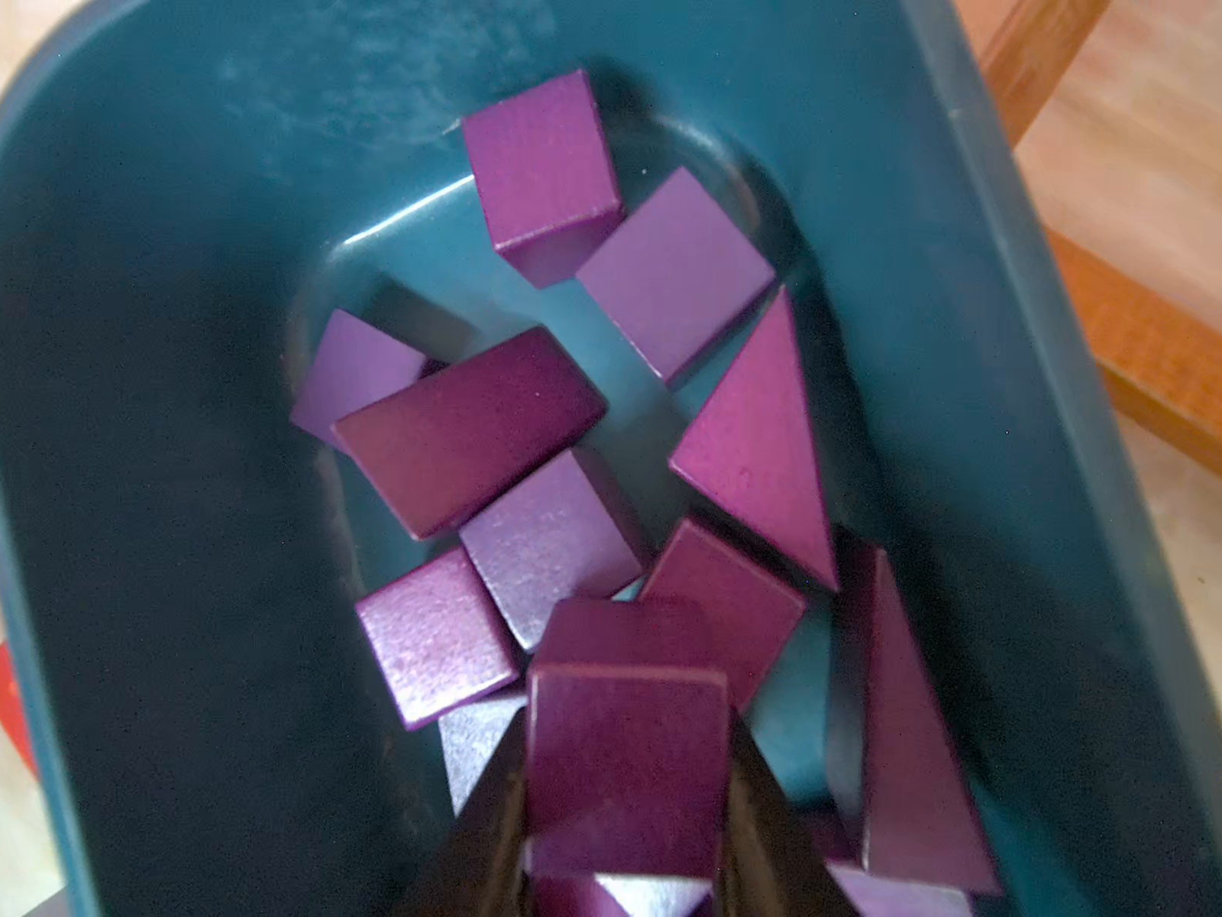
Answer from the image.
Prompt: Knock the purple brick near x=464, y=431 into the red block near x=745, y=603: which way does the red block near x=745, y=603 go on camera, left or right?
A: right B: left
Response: A

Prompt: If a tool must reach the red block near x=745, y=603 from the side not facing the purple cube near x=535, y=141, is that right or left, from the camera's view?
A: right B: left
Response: A

